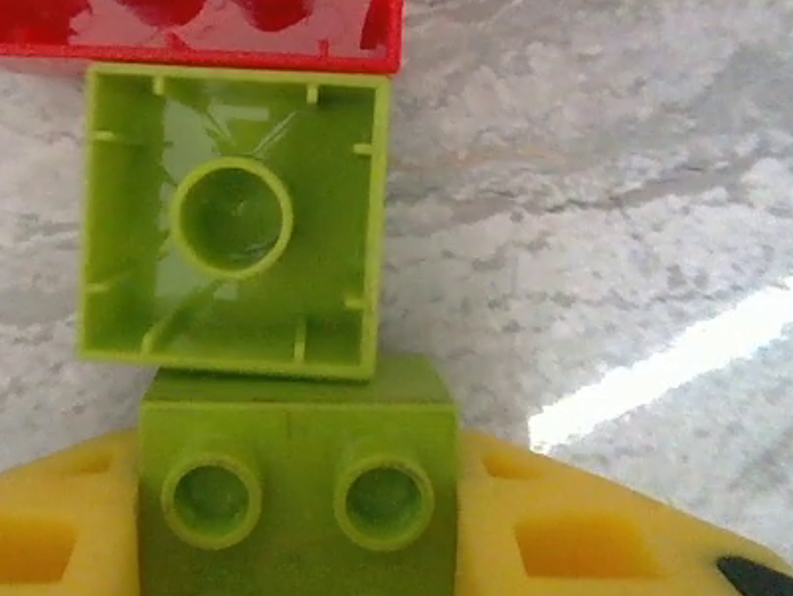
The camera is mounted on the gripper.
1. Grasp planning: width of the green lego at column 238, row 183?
3.2 centimeters
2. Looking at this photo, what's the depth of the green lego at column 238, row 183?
9.4 centimeters
